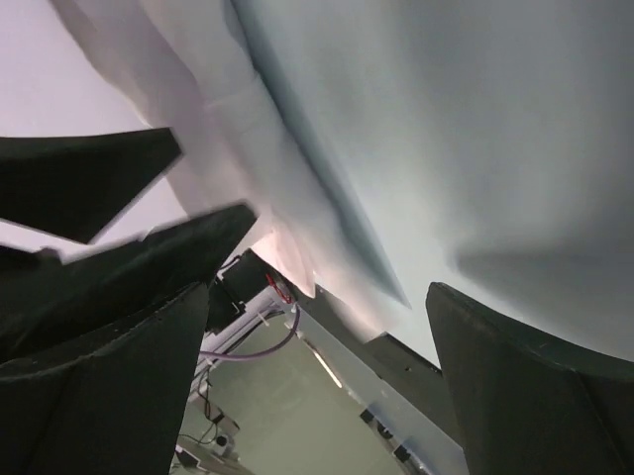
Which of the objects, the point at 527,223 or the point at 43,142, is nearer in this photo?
the point at 527,223

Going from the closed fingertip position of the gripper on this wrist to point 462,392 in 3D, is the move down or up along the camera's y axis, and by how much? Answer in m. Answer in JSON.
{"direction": "down", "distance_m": 0.027}

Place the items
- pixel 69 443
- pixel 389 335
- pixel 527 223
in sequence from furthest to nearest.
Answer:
pixel 389 335
pixel 527 223
pixel 69 443

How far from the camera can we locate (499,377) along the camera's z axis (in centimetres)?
8.7

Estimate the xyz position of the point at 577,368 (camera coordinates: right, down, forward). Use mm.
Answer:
(42, 21, 63)

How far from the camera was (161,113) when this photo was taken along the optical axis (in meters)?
0.187

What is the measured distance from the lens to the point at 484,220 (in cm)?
11.9

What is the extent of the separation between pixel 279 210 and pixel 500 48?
156 mm

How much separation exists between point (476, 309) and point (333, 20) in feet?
0.310

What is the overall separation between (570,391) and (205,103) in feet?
0.582

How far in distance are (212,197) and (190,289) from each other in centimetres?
10.2

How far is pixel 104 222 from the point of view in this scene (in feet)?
0.634

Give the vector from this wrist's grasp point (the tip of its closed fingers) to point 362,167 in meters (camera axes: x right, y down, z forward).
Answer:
(0.018, -0.047, 0.013)

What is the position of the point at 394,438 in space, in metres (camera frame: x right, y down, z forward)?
(0.157, 0.425, 0.823)

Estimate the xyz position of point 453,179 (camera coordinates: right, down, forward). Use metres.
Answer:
(0.041, -0.019, 0.119)

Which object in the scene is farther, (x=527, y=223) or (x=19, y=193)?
(x=19, y=193)

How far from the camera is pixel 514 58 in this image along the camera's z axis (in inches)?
3.07

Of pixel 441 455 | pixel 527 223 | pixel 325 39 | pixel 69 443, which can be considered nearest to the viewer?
pixel 69 443

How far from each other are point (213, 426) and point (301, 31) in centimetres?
109.6

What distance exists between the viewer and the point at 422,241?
16.2 cm

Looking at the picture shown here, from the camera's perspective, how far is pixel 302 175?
0.209 metres

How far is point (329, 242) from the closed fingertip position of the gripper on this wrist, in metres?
0.085

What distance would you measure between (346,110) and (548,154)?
76 mm

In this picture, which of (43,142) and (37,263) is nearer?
(37,263)

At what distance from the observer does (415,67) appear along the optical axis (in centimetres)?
10.2

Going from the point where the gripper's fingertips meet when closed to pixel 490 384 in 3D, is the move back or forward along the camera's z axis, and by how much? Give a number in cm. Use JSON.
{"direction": "back", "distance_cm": 5.8}

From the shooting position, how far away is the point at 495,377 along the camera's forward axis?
89 millimetres
